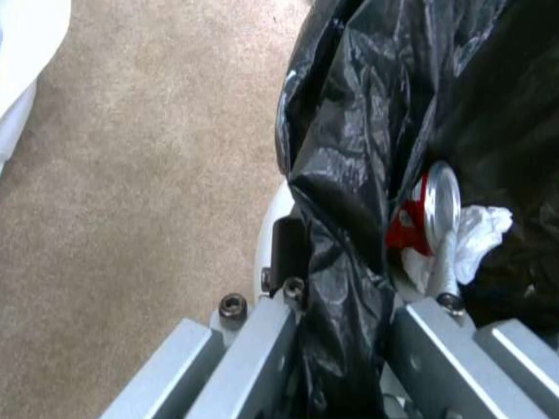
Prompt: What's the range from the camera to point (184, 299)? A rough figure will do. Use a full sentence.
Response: Along the camera's viewing axis, point (184, 299) is 431 mm out.

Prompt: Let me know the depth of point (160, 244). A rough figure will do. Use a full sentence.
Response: The estimated depth of point (160, 244) from the camera is 447 mm.

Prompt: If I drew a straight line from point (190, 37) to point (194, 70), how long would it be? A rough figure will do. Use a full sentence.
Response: The segment joining point (190, 37) and point (194, 70) has a length of 66 mm.

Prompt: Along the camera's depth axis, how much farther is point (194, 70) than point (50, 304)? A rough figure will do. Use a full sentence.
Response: Depth-wise, point (194, 70) exceeds point (50, 304) by 200 mm.

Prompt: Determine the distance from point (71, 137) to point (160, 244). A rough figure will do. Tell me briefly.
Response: Straight-line distance, point (71, 137) to point (160, 244): 175 mm.

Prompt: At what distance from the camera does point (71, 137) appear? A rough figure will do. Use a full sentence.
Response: Along the camera's viewing axis, point (71, 137) is 460 mm out.

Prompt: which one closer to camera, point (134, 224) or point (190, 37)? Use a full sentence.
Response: Between point (190, 37) and point (134, 224), the nearer to the camera turns out to be point (134, 224).

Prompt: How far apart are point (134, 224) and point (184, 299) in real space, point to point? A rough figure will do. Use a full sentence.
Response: From point (134, 224) to point (184, 299) it is 107 mm.

